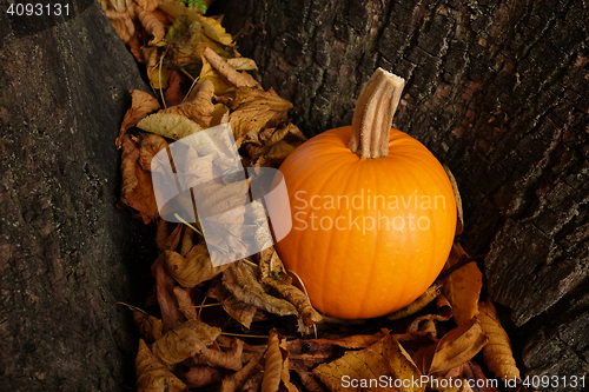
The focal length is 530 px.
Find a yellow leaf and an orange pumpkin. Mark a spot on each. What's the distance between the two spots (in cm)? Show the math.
Yellow leaf: pixel (497, 344), depth ≈ 42.6 cm
Orange pumpkin: pixel (368, 212), depth ≈ 39.4 cm
Difference across the image ≈ 15.2 cm
Depth difference = 42.6 - 39.4 = 3.2 cm
Total distance = √(difference across the image² + depth difference²) = √(15.2² + 3.2²) = 15.5 cm
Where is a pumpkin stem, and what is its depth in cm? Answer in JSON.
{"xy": [376, 114], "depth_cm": 41.3}
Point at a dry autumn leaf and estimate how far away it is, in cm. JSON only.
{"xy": [137, 183], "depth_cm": 41.3}
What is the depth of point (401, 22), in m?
0.44
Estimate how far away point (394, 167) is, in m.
0.41
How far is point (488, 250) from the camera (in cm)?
44.3
